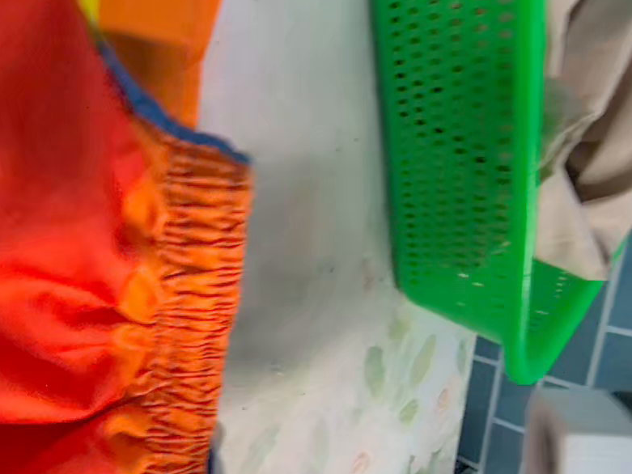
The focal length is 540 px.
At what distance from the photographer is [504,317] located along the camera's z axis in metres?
0.375

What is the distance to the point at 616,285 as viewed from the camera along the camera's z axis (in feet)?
2.037

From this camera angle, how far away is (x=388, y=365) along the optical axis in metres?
0.490

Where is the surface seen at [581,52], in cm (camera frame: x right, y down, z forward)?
(15.7, -10.5, 42.6)

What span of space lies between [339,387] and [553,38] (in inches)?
9.63

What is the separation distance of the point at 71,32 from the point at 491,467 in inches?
26.92

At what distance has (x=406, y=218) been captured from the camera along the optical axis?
0.408 meters

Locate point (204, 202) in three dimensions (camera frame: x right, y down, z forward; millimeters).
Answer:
(-35, -9, 164)

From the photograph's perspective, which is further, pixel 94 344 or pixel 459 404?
pixel 459 404

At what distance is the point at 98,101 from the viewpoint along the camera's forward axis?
0.465 feet

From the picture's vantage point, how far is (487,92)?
325 millimetres

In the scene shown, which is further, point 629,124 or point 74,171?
point 629,124

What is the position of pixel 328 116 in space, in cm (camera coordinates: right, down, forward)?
(0.2, -6.5, 35.0)

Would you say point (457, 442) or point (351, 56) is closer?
point (351, 56)

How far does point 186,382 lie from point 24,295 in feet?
0.216

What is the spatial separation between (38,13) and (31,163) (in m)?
0.035

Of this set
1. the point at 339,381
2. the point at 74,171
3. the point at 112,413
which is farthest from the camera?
the point at 339,381

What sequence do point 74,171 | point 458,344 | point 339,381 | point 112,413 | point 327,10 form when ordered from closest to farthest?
point 74,171 < point 112,413 < point 327,10 < point 339,381 < point 458,344

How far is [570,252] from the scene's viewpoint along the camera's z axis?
42.1 centimetres

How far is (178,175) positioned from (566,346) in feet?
1.899

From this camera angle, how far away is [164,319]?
0.555ft

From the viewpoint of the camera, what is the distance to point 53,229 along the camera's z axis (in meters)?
0.136

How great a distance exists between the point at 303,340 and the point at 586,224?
194mm
